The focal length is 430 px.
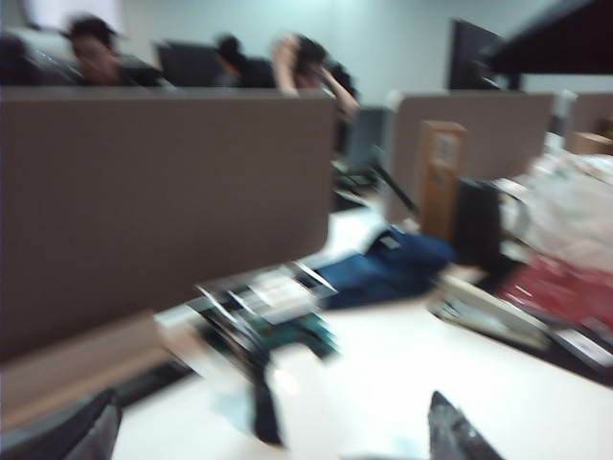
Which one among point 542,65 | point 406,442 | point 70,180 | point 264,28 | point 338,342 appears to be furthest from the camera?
point 264,28

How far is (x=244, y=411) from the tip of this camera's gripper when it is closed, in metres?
0.468

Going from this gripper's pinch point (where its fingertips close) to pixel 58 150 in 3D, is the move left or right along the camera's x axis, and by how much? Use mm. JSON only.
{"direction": "left", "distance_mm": 290}

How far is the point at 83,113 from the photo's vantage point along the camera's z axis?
521 millimetres

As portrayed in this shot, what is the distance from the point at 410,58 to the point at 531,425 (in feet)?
14.978

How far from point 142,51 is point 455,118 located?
11.799 feet

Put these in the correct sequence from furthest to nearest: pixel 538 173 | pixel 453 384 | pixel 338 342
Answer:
pixel 538 173 > pixel 338 342 > pixel 453 384

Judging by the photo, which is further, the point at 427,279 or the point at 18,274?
the point at 427,279

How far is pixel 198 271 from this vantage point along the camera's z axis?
0.698m

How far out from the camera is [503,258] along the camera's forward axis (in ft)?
3.176

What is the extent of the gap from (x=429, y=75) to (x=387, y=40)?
1.985 feet

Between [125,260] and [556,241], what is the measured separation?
865mm

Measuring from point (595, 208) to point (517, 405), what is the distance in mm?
568

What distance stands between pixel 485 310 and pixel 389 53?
4.472m

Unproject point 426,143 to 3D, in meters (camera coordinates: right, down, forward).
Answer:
(0.215, -0.169, 0.837)

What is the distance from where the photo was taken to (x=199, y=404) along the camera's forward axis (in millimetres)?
530

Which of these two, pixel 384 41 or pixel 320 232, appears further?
pixel 384 41

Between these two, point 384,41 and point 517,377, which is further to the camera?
point 384,41

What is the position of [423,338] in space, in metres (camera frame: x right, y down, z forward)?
(0.170, 0.167, 0.678)

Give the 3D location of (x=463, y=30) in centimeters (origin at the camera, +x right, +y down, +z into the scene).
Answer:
(66.9, -90.7, 197.1)

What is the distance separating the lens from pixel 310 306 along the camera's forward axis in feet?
2.123

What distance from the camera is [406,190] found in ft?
3.412

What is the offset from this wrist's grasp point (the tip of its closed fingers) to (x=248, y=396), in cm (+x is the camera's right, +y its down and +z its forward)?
(-7.4, 16.8, 45.1)

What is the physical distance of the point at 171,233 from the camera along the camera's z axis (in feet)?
2.117

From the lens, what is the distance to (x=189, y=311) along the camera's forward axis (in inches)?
28.78

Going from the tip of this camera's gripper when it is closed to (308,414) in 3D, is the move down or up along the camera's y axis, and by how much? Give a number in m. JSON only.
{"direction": "down", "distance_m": 0.180}

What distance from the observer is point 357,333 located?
2.249 feet
